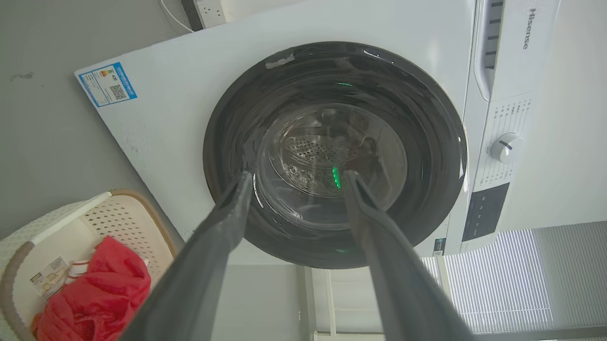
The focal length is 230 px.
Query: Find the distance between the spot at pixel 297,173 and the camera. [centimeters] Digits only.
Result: 54.7
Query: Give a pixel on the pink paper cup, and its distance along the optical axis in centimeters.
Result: pink paper cup not visible
